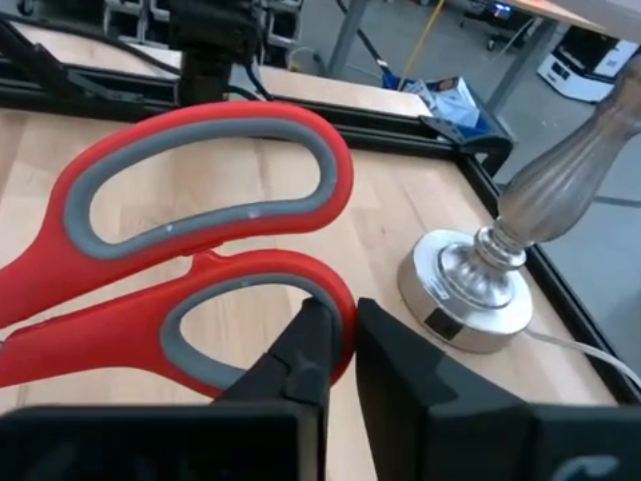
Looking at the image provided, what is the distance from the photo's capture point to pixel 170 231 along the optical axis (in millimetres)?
98

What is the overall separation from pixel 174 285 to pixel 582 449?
0.279 ft

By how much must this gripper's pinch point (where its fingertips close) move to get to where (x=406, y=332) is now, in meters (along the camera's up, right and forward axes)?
(0.001, 0.012, -0.024)

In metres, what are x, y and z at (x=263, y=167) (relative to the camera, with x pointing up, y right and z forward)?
(0.082, -0.065, 0.490)

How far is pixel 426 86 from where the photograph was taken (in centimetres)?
247.8

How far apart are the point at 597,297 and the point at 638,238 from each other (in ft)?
2.73

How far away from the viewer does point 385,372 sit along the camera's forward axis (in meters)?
0.07

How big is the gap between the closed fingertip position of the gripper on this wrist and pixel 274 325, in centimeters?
24.9

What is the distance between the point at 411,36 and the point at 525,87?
3.547 ft

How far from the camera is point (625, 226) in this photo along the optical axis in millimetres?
2661

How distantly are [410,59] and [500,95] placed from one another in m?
0.70

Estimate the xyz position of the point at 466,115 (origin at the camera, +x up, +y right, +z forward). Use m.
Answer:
(0.664, 0.773, 2.344)

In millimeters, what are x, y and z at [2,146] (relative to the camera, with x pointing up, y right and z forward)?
(87, -294, 380)

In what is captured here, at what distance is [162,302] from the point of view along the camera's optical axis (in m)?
0.10

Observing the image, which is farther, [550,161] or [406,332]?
[550,161]

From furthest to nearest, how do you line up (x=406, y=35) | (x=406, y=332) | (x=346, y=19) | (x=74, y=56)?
1. (x=406, y=35)
2. (x=346, y=19)
3. (x=74, y=56)
4. (x=406, y=332)

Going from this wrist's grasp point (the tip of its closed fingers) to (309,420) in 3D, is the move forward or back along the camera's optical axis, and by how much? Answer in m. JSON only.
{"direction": "back", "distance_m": 0.070}

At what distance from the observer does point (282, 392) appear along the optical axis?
0.06m

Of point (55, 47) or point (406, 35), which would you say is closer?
point (55, 47)

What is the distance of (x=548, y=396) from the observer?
0.40 metres

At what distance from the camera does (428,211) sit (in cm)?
53.3

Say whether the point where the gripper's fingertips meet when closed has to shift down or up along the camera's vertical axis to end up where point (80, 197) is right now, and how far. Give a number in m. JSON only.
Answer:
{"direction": "up", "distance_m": 0.029}

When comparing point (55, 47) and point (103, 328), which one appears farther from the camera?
point (55, 47)

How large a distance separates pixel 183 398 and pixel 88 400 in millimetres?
58

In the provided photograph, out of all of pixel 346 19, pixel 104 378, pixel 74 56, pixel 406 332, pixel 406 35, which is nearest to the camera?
pixel 406 332

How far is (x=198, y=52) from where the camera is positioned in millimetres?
442

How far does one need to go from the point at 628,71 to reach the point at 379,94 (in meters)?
0.44
